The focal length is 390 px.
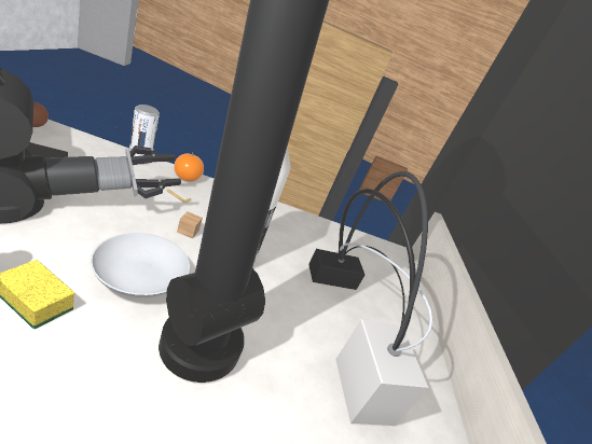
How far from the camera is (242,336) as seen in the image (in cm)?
61.2

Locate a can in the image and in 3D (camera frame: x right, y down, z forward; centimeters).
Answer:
(143, 126), at (-34.9, -22.0, 92.8)

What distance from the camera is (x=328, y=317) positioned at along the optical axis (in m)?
0.765

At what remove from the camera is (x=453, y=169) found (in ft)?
4.240

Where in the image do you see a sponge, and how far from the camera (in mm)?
(35, 293), 551 mm

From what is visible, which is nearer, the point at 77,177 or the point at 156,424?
the point at 156,424

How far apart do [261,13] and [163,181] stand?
502 millimetres

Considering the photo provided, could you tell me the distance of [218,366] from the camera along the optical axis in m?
0.557

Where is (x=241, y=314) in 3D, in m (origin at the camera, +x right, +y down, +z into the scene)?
(-0.074, 0.125, 0.534)

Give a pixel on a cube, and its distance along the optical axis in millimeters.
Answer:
[189, 224], 805 millimeters

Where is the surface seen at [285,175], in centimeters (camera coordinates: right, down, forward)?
(-1.8, -8.1, 68.2)

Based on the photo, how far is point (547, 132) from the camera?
116.0cm

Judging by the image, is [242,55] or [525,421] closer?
[242,55]

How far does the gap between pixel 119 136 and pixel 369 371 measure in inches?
98.54

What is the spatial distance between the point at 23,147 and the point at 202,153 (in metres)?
2.219

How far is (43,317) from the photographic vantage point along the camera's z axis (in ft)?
1.807

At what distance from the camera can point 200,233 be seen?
84.3 centimetres

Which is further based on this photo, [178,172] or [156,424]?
[178,172]

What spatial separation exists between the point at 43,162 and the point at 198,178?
1.135ft

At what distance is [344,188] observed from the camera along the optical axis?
2381 mm

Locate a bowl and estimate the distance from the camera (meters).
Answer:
(138,264), 0.706 meters
